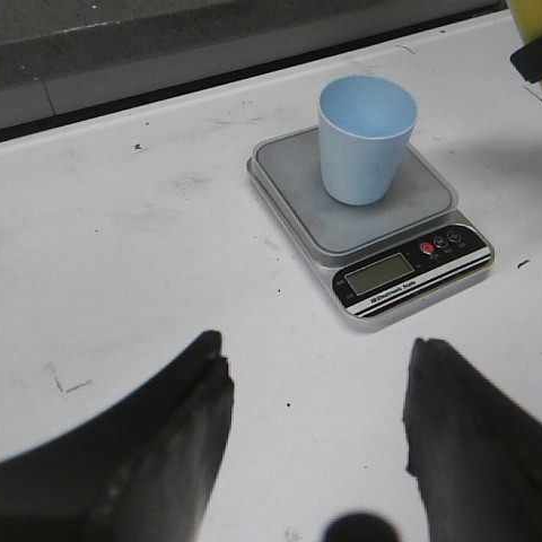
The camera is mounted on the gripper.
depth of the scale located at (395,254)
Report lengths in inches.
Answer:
17.7 inches
